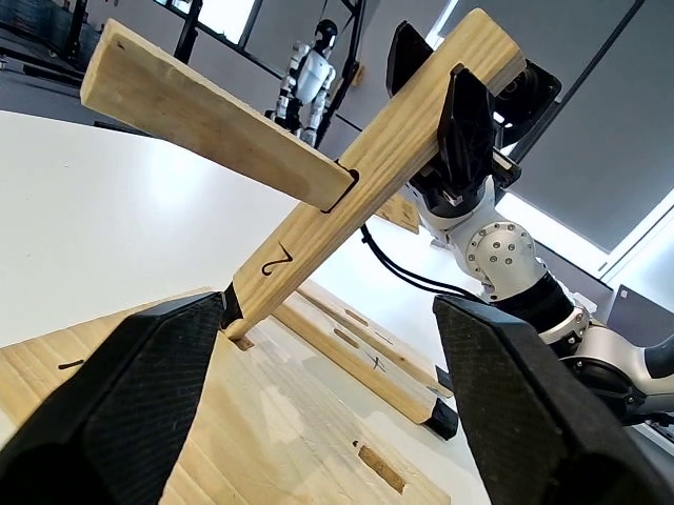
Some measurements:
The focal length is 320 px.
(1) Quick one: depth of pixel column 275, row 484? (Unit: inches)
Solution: Estimated at 6.1in.
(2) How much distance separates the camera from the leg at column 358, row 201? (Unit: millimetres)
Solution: Looks like 196mm.
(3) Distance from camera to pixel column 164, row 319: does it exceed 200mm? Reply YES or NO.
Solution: NO
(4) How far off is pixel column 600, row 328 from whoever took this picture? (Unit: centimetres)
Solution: 30.3cm, roughly.
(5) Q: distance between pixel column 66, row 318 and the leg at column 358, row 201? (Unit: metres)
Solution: They're about 0.207m apart.
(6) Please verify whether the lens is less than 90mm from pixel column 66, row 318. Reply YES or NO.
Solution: NO
